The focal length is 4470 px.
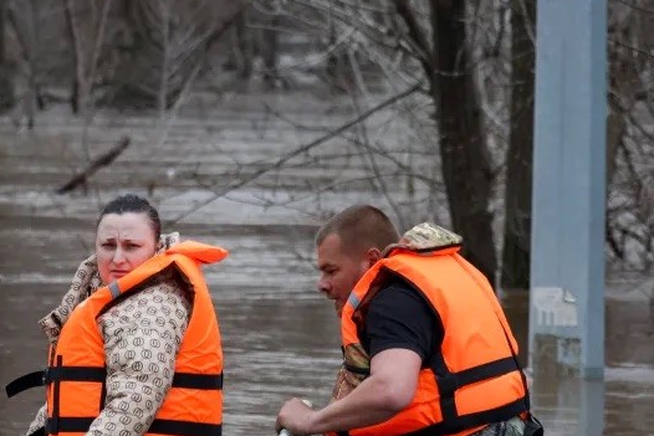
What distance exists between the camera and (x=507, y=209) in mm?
30264

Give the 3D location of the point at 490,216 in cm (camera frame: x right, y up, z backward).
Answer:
(110, 1, -3016)

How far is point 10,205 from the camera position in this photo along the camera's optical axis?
42.6m

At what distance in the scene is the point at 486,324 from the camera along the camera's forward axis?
12.4m

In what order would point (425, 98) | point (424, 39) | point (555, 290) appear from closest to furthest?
point (555, 290) < point (424, 39) < point (425, 98)

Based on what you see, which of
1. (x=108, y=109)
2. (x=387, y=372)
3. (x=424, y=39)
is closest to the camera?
(x=387, y=372)

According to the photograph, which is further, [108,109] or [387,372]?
[108,109]

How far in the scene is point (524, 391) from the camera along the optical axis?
12.5 m

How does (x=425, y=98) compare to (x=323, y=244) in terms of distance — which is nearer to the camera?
(x=323, y=244)

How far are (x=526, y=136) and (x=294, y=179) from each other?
14037 millimetres

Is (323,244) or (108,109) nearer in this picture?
(323,244)

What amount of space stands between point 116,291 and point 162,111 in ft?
101

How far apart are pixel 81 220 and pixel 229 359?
15.5 metres

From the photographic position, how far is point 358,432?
41.1 feet

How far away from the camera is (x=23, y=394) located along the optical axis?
2254 cm

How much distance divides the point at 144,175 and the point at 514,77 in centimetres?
1942

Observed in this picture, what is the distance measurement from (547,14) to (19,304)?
7.35 meters

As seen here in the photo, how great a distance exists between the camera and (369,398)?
1207 centimetres

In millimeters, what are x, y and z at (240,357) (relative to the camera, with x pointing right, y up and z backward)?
(-474, -764, -24528)

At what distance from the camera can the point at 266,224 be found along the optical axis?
129 feet

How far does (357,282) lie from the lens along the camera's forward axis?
501 inches

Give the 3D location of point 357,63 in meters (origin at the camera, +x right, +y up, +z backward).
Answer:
(0.25, 1.28, -37.00)

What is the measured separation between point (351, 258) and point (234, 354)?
1201 centimetres
